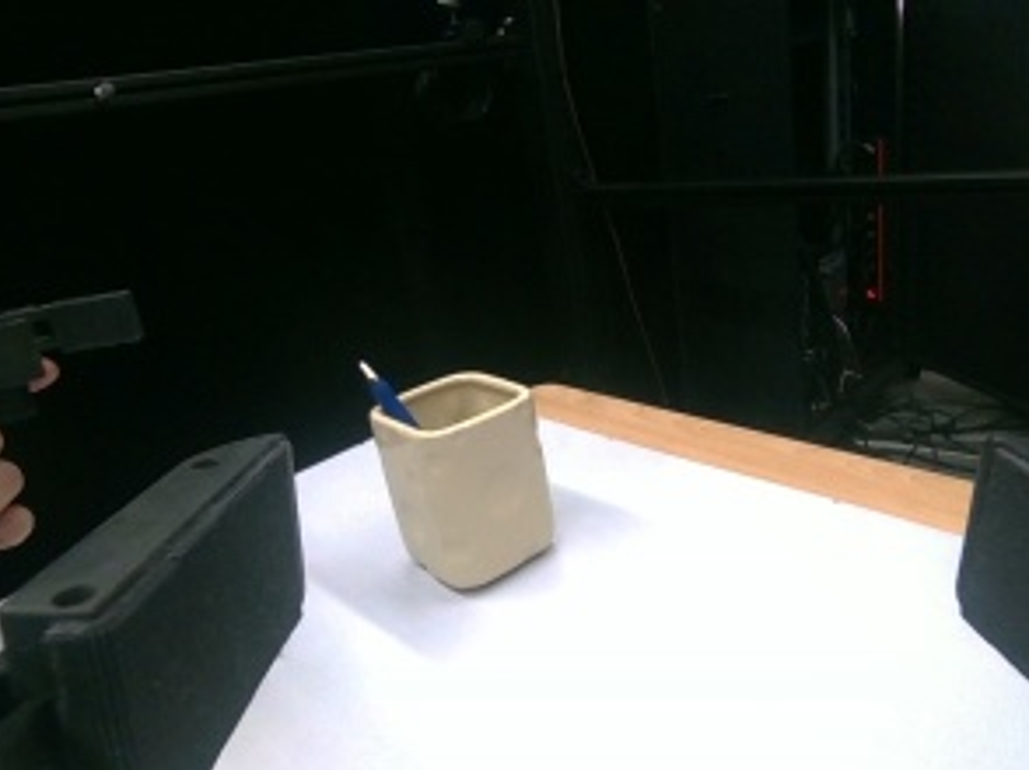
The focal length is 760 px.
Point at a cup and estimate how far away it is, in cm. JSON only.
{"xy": [467, 477], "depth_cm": 42.7}
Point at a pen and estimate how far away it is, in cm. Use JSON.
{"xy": [386, 393], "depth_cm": 46.0}
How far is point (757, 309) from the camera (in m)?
1.601
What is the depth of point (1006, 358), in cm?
171.8
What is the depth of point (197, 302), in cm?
99.7
